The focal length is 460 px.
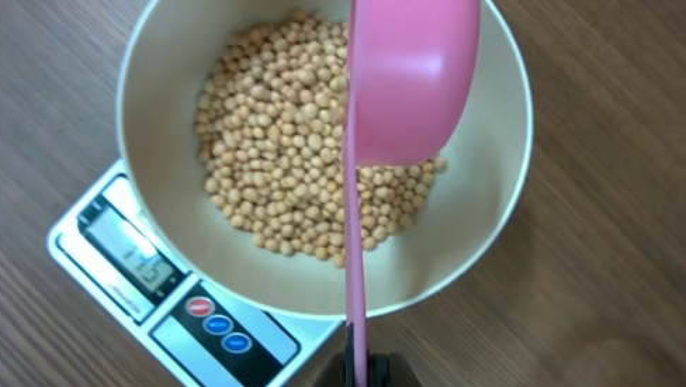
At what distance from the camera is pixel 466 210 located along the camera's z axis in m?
0.21

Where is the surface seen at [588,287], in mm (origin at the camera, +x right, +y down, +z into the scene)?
(158, 61, 283)

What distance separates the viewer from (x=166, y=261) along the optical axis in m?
0.26

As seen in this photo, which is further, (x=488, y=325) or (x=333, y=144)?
(x=488, y=325)

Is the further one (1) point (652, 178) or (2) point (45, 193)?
(1) point (652, 178)

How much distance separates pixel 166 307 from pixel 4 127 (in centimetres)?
14.6

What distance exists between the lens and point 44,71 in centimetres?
28.5

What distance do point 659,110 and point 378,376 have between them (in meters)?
0.32

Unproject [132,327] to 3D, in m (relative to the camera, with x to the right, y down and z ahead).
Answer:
(-0.116, 0.074, 0.255)

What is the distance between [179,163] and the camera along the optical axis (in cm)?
21.5

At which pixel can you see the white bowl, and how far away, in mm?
(153, 82), 200 mm

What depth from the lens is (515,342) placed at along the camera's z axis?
10.88 inches

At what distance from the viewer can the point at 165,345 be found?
0.830 feet

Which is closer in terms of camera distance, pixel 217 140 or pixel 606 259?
pixel 217 140

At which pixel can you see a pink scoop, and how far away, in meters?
[412, 59], 0.105 meters

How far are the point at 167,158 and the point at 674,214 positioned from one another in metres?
0.31

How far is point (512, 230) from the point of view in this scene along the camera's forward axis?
0.29m

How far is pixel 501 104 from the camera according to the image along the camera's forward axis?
202 mm

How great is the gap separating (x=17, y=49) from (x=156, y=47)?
5.93 inches
